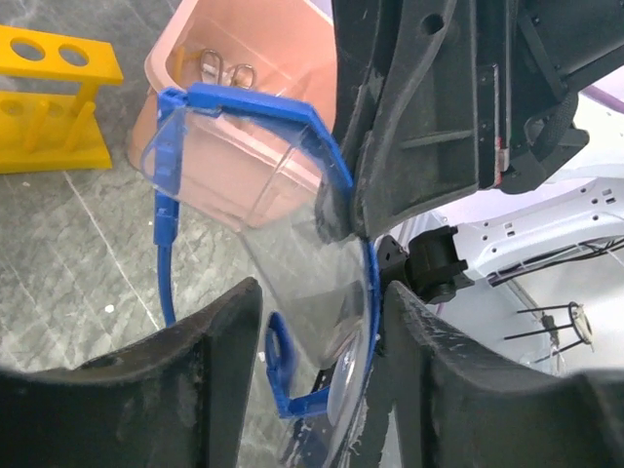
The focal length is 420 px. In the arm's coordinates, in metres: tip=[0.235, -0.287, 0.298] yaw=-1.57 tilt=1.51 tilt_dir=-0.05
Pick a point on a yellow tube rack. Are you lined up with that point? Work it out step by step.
Yellow tube rack: pixel (0, 132)
Going straight down, the gripper lands at: (322, 286)
Gap right in the image ≈ -0.149 m
Gap up in the image ≈ 0.202 m
Image right, in the arm's axes = (cos(yaw), sin(yaw)) = (cos(-1.57), sin(-1.57)) = (0.001, -1.000)
Image up, in the arm's axes = (-sin(yaw), cos(yaw)) = (1.000, 0.001)
Move = gap right × image right + gap up × image up = -0.149 × (0.001, -1.000) + 0.202 × (1.000, 0.001) = (0.202, 0.149) m
Target = tip + move = (0.235, -0.287) + (0.202, 0.149) = (0.437, -0.138) m
Length of the move = √(0.202² + 0.149²) = 0.251 m
Lined up (within 0.02 m)? 0.251 ≥ 0.02, so no
